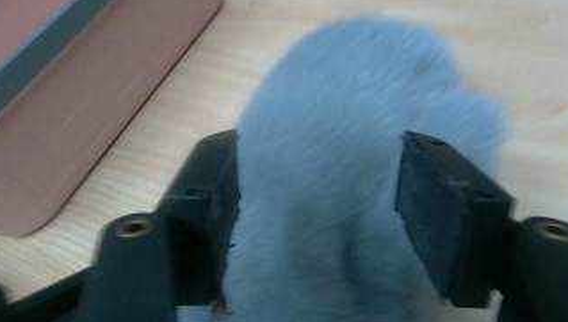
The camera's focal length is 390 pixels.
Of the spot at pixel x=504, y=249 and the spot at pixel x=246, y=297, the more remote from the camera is the spot at pixel x=246, y=297.
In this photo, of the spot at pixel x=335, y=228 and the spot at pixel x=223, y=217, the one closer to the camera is the spot at pixel x=223, y=217.
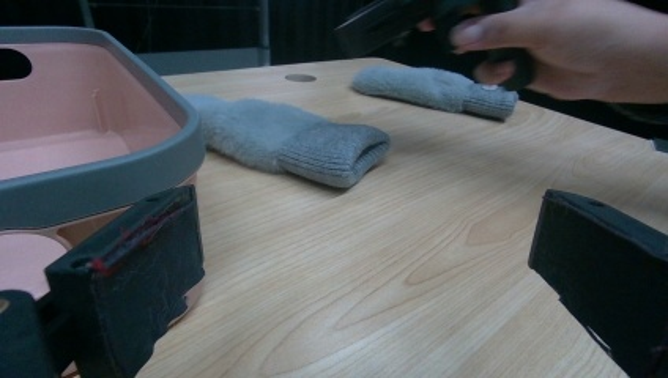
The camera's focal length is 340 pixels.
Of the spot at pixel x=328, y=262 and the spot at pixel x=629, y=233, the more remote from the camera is the spot at pixel x=328, y=262.
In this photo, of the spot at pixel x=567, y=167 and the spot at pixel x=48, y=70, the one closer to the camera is the spot at pixel x=48, y=70.
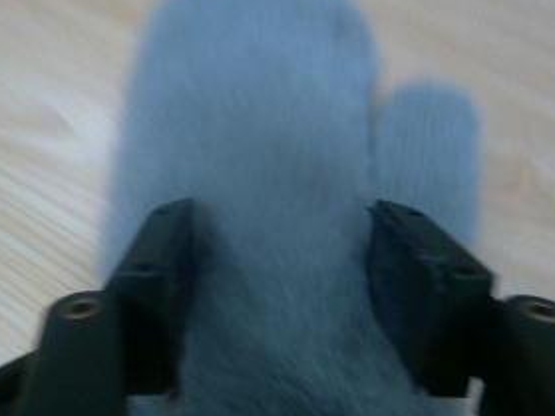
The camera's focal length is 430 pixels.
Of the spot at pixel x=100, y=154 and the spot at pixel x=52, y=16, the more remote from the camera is the spot at pixel x=52, y=16.
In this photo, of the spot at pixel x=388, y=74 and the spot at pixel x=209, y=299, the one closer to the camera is the spot at pixel x=209, y=299.
